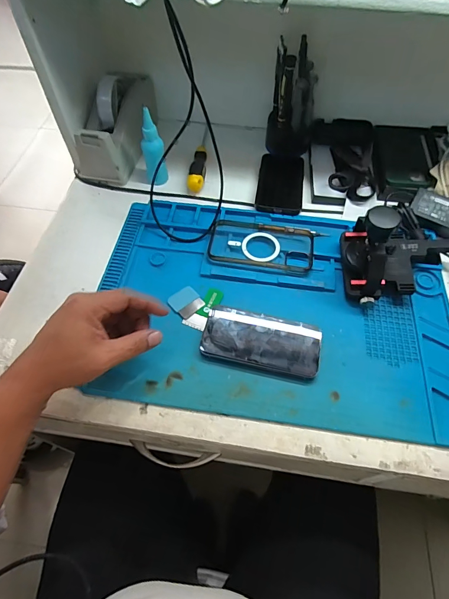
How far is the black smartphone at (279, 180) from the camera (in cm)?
59.2
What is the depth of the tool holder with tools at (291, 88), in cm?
58.7
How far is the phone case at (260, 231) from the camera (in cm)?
52.4
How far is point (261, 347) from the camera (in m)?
0.434
